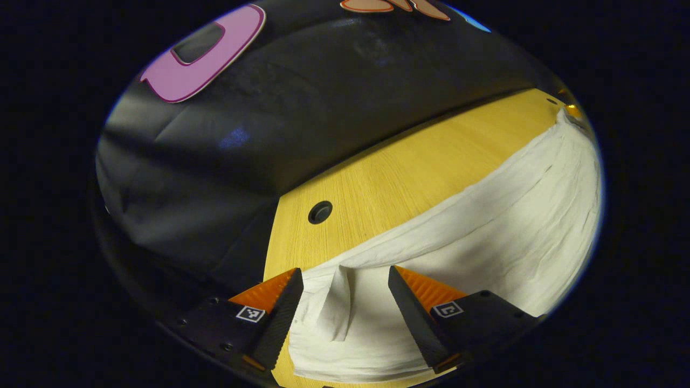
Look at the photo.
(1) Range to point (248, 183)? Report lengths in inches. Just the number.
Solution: 14.0
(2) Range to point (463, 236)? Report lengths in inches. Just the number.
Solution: 5.8
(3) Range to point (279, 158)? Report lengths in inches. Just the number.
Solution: 13.0
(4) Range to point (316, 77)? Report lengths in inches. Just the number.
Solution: 8.5
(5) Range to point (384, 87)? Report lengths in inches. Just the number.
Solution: 9.7
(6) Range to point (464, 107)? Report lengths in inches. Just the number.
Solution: 10.8
